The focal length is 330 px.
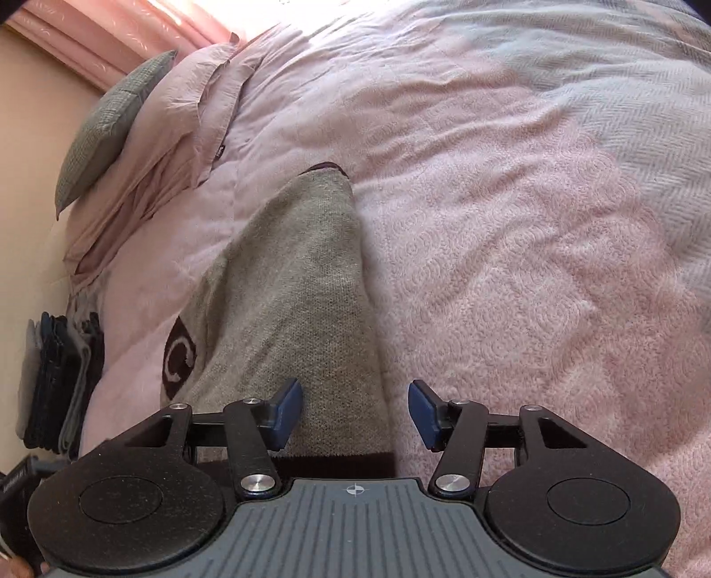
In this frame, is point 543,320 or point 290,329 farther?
point 290,329

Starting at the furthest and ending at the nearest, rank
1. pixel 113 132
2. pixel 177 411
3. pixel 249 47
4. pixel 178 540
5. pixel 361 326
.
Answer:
pixel 249 47, pixel 113 132, pixel 361 326, pixel 177 411, pixel 178 540

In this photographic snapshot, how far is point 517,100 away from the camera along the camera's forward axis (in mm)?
217

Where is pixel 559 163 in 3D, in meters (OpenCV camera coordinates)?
(0.143, -0.100, 0.177)

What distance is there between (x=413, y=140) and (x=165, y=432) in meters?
0.288

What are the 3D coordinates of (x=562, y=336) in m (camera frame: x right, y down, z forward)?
(0.108, 0.014, 0.144)

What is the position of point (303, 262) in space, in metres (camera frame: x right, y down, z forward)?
(-0.030, -0.030, 0.208)

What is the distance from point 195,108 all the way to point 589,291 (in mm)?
602

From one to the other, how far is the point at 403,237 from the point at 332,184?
7.1 cm

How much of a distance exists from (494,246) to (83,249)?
983mm

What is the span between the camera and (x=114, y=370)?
495mm

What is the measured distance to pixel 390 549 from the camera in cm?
4.2

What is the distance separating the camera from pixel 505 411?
14.4cm

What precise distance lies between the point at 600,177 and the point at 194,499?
0.243m

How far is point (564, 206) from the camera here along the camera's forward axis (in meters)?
0.167

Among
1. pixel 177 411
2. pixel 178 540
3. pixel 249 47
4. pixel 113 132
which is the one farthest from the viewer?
pixel 249 47

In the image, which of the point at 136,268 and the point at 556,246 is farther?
the point at 136,268

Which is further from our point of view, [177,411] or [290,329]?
[290,329]

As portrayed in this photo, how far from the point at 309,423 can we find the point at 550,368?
0.405 feet

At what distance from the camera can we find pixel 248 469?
0.061 meters

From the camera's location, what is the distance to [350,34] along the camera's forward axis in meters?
0.450

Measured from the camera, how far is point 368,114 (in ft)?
1.023

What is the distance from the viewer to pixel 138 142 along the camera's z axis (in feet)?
1.647
